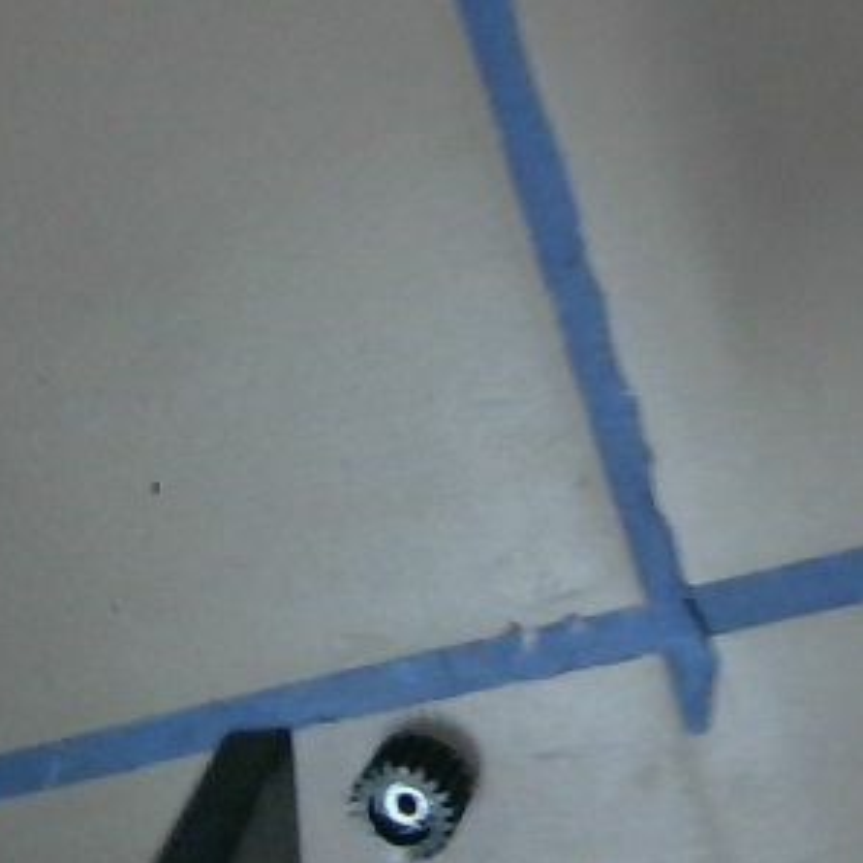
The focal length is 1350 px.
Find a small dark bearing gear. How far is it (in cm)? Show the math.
Position in the image: (414, 788)
Endpoints: (371, 764), (458, 822)
Apparent size = √((458 - 371)² + (822 - 764)²) = 105 px
Real size ≈ 2.2 cm
Depth = focal length × real size / apparent size = 1350 × 2.2 / 105 = 28.3 cm
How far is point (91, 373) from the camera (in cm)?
29.6
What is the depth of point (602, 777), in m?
0.28
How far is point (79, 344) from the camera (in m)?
0.29
